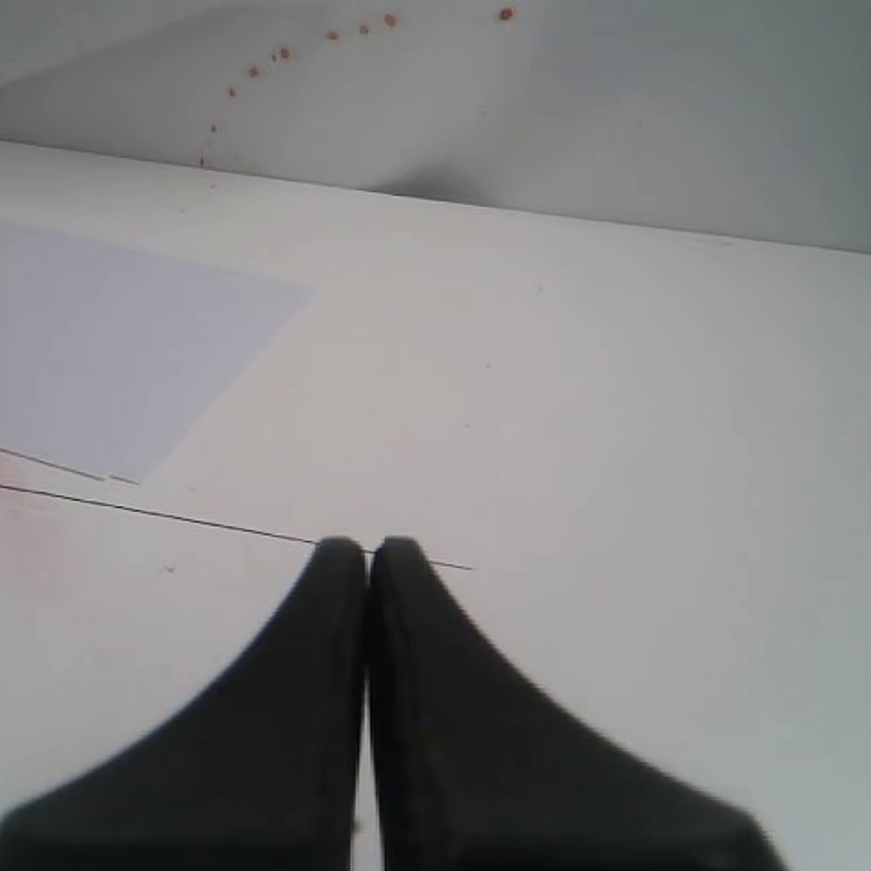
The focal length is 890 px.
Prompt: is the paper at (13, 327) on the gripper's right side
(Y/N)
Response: N

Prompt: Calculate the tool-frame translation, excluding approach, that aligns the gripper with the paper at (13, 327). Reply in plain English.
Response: The alignment correction needed for the paper at (13, 327) in gripper coordinates is 18.9 cm left and 6.5 cm down.

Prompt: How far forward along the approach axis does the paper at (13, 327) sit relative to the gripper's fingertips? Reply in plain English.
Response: Depth-wise, along the approach, the paper at (13, 327) lies in front of the fingers by 39.1 cm.

